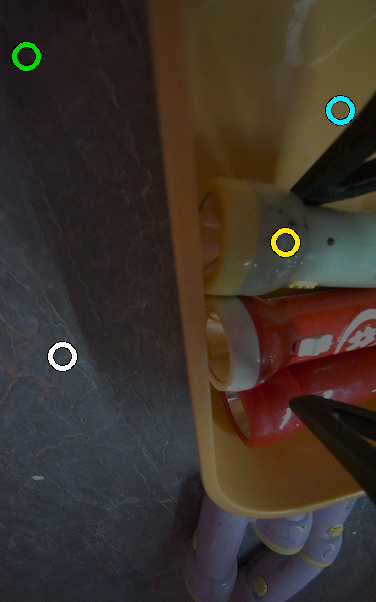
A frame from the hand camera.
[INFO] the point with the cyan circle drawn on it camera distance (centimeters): 10.1
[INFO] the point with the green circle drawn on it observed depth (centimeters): 7.9
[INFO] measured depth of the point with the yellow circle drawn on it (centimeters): 7.2
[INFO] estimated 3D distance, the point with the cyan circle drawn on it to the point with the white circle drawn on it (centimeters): 18.7
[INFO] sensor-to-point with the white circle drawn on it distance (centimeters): 12.5
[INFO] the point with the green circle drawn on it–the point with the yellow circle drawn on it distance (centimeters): 11.4
